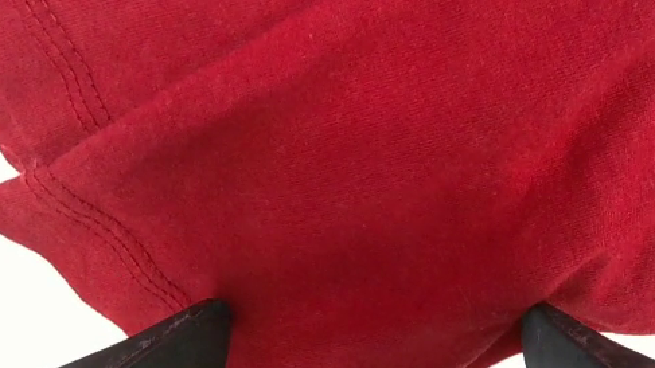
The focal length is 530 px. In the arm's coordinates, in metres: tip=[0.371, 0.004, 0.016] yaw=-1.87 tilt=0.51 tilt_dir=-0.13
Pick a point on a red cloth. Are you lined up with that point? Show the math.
Red cloth: at (386, 136)
Spot straight below the gripper: (374, 309)
Offset right in the image ~ 0.006 m
Offset up in the image ~ 0.050 m
Image right, in the arm's axes = (cos(yaw), sin(yaw)) = (cos(-1.87), sin(-1.87)) = (-0.295, -0.956)
Image up, in the arm's axes = (-sin(yaw), cos(yaw)) = (0.956, -0.295)
Move = offset right * image right + offset up * image up = 0.006 * (-0.295, -0.956) + 0.050 * (0.956, -0.295) = (0.046, -0.020) m
New position = tip + move = (0.371, 0.004) + (0.046, -0.020) = (0.417, -0.016) m
Distance to move = sqrt(0.046**2 + (-0.020)**2) = 0.050 m
Lined up (within 0.02 m)? 0.050 >= 0.02, so no
